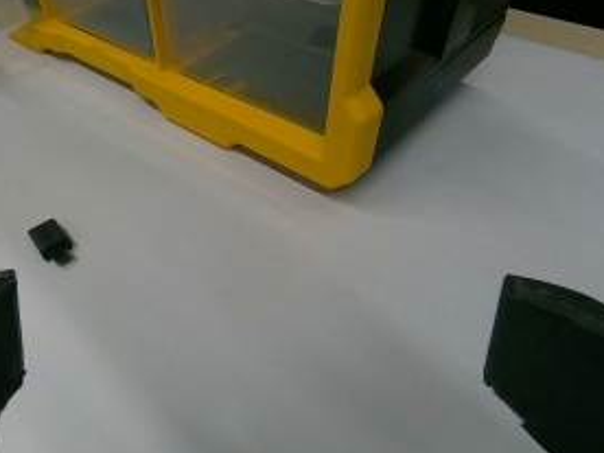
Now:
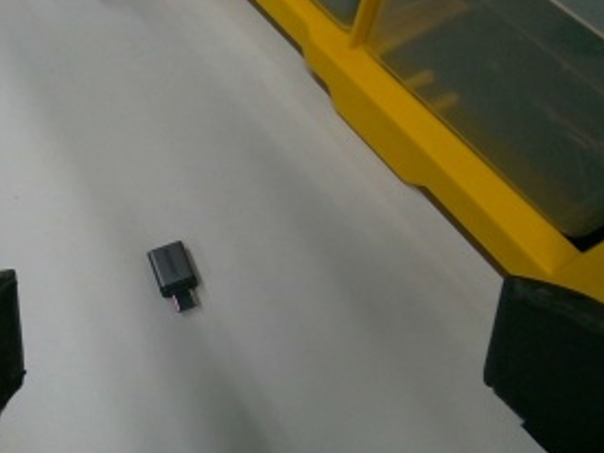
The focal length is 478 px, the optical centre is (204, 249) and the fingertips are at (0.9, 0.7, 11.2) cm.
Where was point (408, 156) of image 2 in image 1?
[220, 127]
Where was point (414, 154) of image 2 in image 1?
[223, 123]
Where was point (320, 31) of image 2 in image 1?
[137, 66]
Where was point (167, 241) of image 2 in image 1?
[42, 220]
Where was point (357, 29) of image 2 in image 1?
[160, 56]
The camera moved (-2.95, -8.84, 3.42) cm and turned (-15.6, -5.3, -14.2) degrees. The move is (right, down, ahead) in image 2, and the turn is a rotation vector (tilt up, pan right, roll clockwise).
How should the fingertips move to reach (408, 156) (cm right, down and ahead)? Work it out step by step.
Same point in image 1: (220, 127)
Lens distortion: small
Corrected for the turn = (220, 127) rotated by (15.6, 5.3, 14.2) degrees = (320, -12)
Parallax in y = -12 - 156 = -168 px
Pixels from centre = -12 - 249 = -261 px
Depth = (focal length · move down - pixels from centre · move ahead) / parallax = (478 · (-8.84) - (-261) · 3.42) / (-168) = (-4225.52 - (-892.62)) / (-168) = -3332.9 / (-168) = 19.8 cm
Right of the camera = (x - centre x) · depth / focal length = (408 - 204) · 19.8 / 478 = 8.5 cm
Down from the camera = (y - centre y) · depth / focal length = (156 - 249) · 19.8 / 478 = -3.9 cm
From the fingertips = (right, down, depth) - fingertips = (8.5, -3.9, 19.8) - (0.9, 0.7, 11.2) = (7.6, -4.6, 8.6) cm
Is that point where the fingertips would close? no
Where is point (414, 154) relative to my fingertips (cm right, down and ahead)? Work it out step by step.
Same point in image 1: (223, 123)
Lens distortion: small
Corrected for the turn = (223, 123) rotated by (15.6, 5.3, 14.2) degrees = (324, -16)
Parallax in y = -16 - 154 = -170 px
Pixels from centre = -16 - 249 = -265 px
Depth = (focal length · move down - pixels from centre · move ahead) / parallax = (478 · (-8.84) - (-265) · 3.42) / (-170) = (-4225.52 - (-906.3)) / (-170) = -3319.22 / (-170) = 19.5 cm
Right of the camera = (x - centre x) · depth / focal length = (414 - 204) · 19.5 / 478 = 8.6 cm
Down from the camera = (y - centre y) · depth / focal length = (154 - 249) · 19.5 / 478 = -3.9 cm
From the fingertips = (right, down, depth) - fingertips = (8.6, -3.9, 19.5) - (0.9, 0.7, 11.2) = (7.7, -4.6, 8.3) cm
Is that point where the fingertips would close? no
